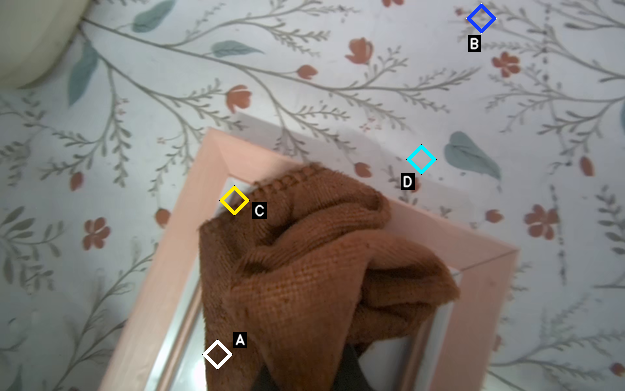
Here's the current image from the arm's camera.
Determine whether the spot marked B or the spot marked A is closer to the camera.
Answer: The spot marked A
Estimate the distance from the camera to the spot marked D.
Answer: 4.7 inches
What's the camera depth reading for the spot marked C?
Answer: 4.8 inches
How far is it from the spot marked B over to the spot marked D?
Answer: 3.4 inches
